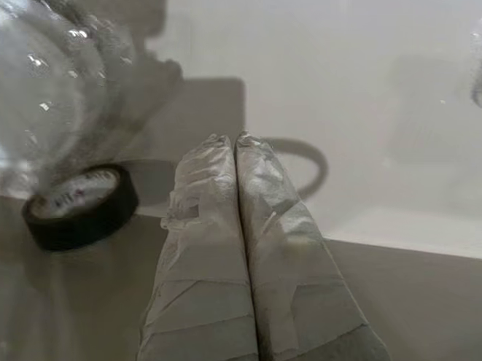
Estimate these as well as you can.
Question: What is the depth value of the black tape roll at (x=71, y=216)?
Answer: 23.2 centimeters

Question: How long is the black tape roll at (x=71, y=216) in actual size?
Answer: 5.6 centimeters

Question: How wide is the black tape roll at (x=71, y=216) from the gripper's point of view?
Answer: 3.6 centimeters

